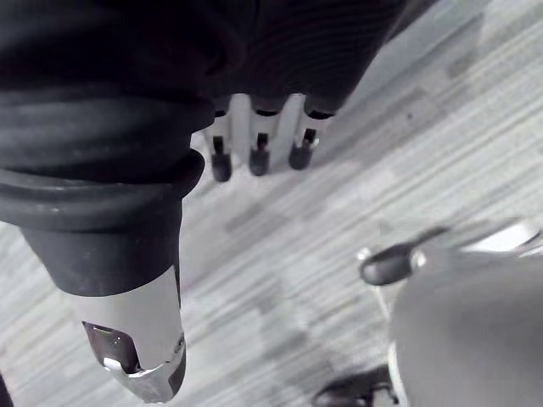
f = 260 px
Check which of the surface at (308, 28) and the surface at (218, 263) is farther from the camera.
Answer:
surface at (218, 263)
Estimate how far from the lens the surface at (159, 147) is. Report lengths in mm.
Answer:
60
Which has the larger distance to the camera, the surface at (480, 220) or the surface at (111, 329)?
Answer:
surface at (480, 220)
From this vantage point, how far off is the surface at (377, 208)? Report lengths in mm.
Answer:
508
